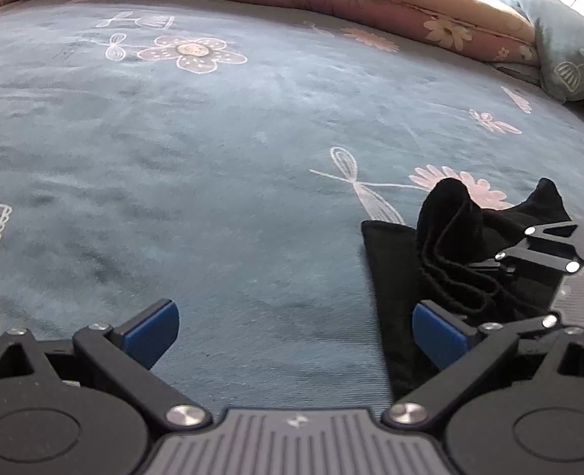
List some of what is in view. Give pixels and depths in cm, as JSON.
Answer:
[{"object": "blue pillow", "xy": [570, 50], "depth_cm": 86.6}, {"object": "blue flowered bedspread", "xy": [179, 177], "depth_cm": 32.7}, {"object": "black garment", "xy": [390, 279], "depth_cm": 27.6}]

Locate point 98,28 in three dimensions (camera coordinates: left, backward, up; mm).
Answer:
(383, -586, 402)

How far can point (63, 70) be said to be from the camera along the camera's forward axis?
1.447 ft

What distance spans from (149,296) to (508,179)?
18.69 inches

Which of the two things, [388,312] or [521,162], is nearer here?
[388,312]

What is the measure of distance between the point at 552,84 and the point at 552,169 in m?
0.670

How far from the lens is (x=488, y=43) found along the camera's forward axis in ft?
3.168

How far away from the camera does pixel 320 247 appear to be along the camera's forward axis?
0.302 m

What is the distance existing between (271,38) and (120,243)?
576 mm

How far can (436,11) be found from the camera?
934 millimetres

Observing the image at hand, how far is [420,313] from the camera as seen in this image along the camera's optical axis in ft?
0.441

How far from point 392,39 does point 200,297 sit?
0.902 meters

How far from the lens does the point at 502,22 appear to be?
939 millimetres

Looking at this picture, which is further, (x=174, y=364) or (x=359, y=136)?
(x=359, y=136)

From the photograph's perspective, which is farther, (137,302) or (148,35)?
(148,35)

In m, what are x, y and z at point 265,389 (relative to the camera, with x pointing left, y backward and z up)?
(0.016, -0.214, -0.091)

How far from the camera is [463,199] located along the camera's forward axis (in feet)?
0.883

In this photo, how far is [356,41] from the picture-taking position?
2.540 feet
